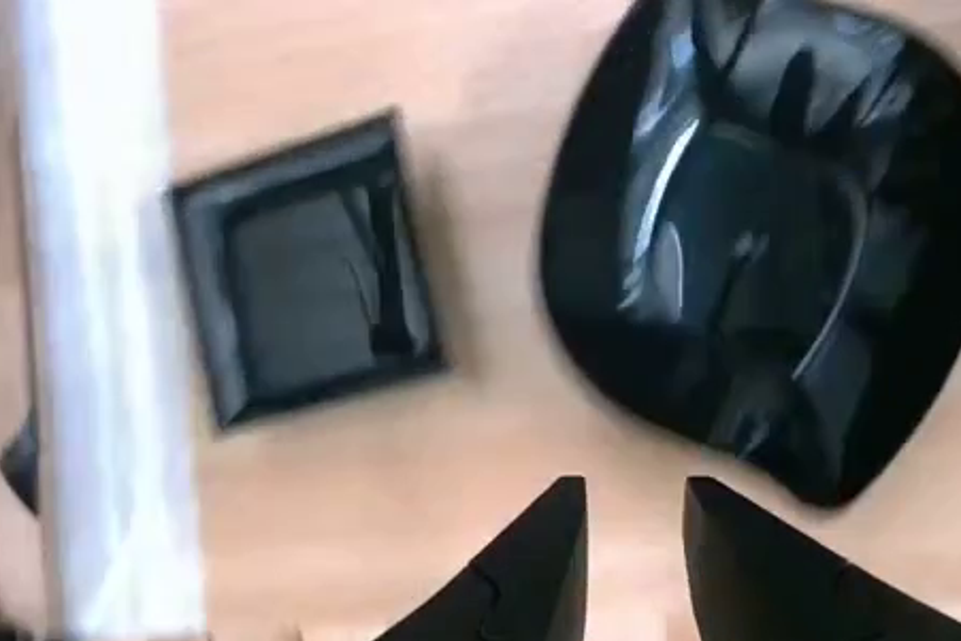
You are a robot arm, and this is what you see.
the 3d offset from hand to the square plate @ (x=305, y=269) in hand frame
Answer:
7.5 centimetres left / 2.4 centimetres up / 7.0 centimetres forward
